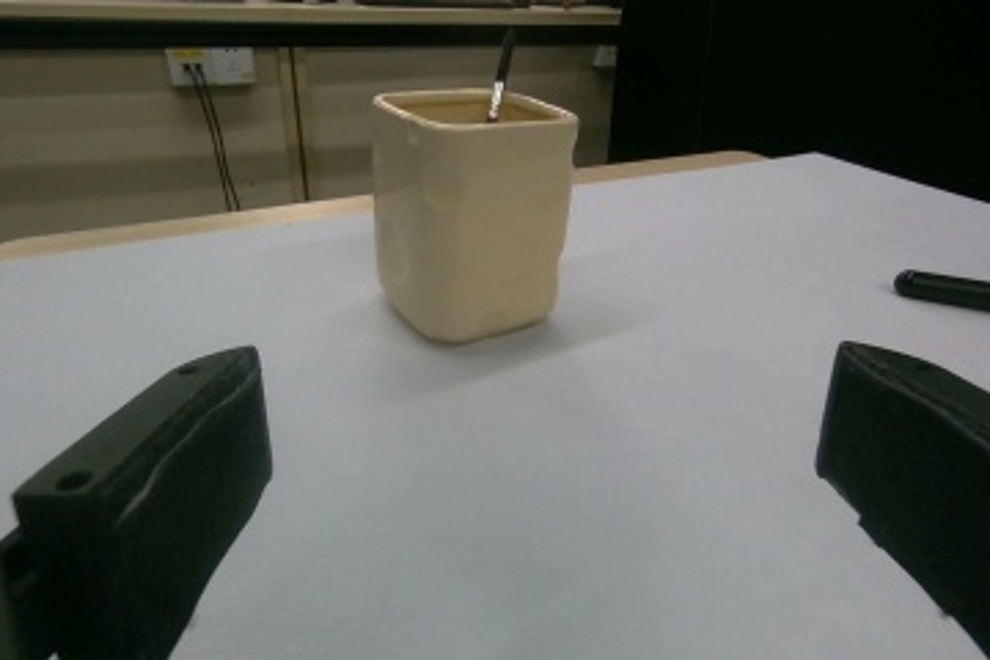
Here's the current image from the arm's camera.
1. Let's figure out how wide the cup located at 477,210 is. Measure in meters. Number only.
0.097
